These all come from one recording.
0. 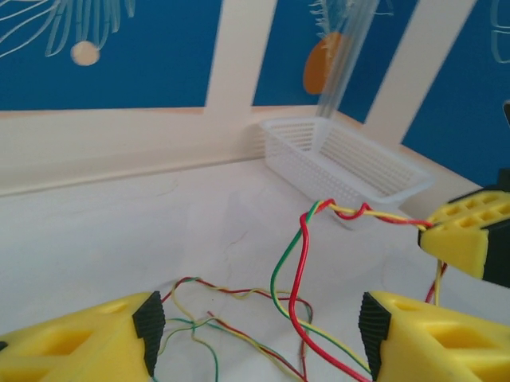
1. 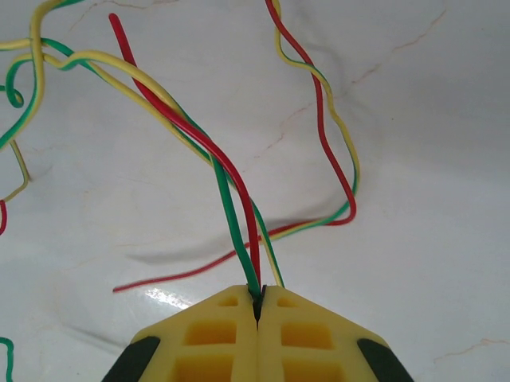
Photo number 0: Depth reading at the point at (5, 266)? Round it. 38 centimetres
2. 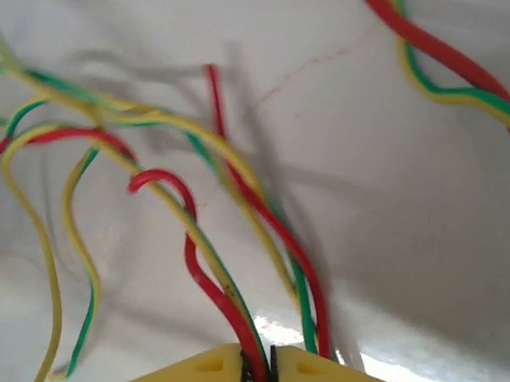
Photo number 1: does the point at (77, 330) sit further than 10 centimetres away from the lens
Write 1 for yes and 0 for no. 1
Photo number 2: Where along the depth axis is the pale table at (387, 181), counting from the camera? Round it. 10 centimetres
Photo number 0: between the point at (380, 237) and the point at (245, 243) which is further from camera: the point at (380, 237)
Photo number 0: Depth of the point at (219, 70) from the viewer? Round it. 62 centimetres
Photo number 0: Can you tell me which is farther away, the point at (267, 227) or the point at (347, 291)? the point at (267, 227)
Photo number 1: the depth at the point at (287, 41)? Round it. 19 centimetres
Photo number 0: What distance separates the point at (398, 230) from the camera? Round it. 67 centimetres
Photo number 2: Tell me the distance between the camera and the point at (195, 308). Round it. 14 centimetres
